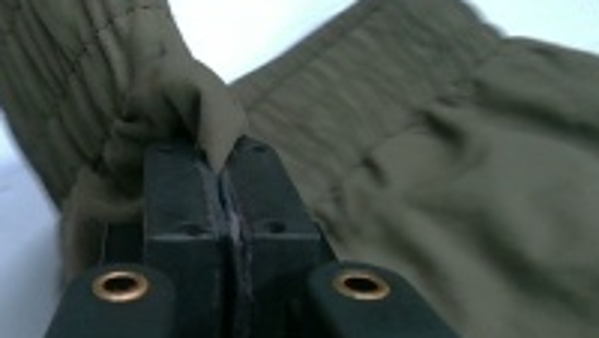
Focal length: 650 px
(1) For the spot at pixel (414, 43) and the spot at pixel (537, 306), which is farther from the camera?
Solution: the spot at pixel (414, 43)
(2) Now determine: the spot at pixel (459, 88) or the spot at pixel (262, 97), which is farther from the camera?
Solution: the spot at pixel (459, 88)
(3) What depth would a depth sensor at the camera report for the spot at pixel (561, 234) in cm?
Solution: 30.4 cm
